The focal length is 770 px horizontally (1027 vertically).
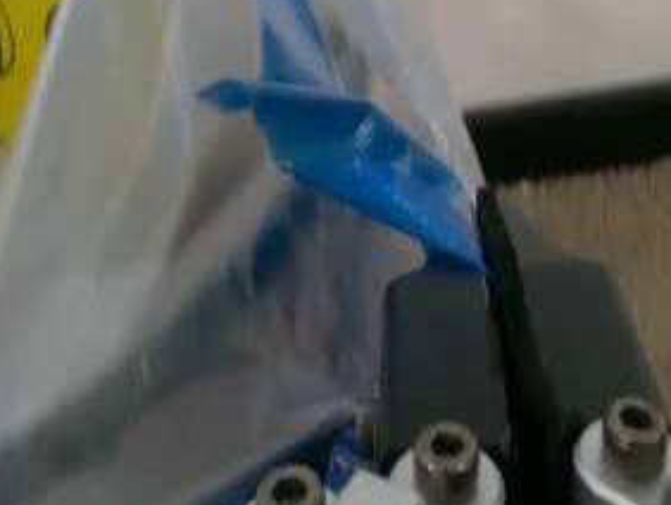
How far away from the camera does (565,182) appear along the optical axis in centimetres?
54.0

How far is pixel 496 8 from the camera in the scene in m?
0.491

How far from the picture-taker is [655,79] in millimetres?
502

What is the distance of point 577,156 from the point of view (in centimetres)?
53.3

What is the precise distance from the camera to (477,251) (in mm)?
120

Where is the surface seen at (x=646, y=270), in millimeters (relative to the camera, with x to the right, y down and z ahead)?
(199, 8, 479)

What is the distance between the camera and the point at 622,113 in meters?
0.513

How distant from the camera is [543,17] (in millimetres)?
491

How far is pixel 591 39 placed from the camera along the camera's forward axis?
493mm

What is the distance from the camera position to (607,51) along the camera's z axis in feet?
1.626
